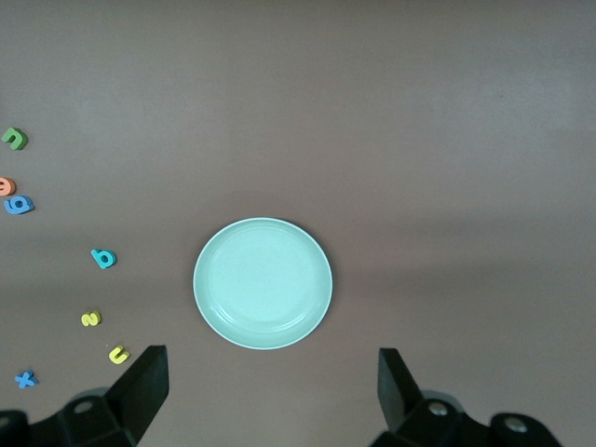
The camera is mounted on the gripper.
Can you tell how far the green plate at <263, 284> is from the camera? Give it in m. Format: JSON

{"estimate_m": 0.536}

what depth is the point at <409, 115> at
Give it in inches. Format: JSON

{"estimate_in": 19.4}

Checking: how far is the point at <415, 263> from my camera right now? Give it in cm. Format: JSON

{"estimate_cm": 53.1}

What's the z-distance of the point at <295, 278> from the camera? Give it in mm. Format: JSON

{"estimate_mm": 534}

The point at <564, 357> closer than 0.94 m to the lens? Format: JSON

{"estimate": true}

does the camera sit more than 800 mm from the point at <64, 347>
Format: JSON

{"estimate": false}

